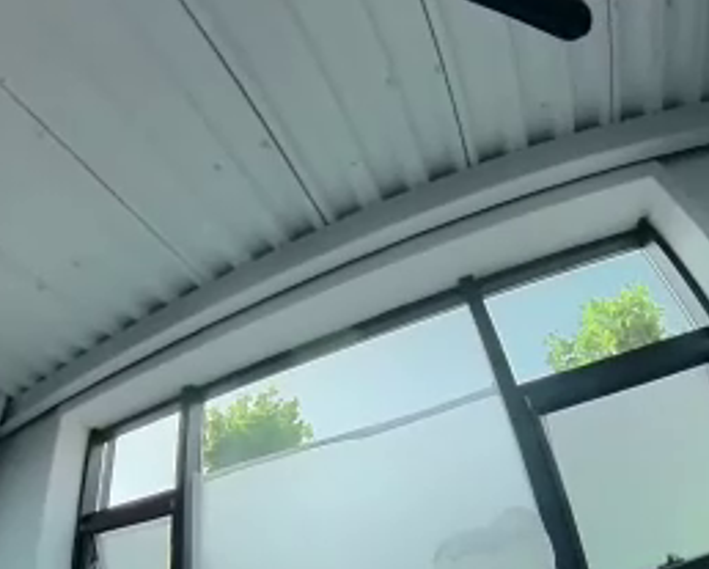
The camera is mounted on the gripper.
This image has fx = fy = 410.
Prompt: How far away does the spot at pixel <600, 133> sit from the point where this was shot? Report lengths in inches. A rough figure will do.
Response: Approximately 72 in.

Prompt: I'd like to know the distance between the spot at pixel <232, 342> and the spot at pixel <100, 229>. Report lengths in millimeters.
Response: They're about 858 mm apart.

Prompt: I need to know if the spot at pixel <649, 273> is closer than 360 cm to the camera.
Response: Yes

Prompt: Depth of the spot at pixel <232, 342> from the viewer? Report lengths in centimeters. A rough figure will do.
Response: Its depth is about 211 cm.

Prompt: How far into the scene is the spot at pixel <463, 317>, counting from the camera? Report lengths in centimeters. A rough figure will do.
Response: Looks like 198 cm.

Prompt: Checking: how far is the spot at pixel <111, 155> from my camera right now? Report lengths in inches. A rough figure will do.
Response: About 64 in from the camera.

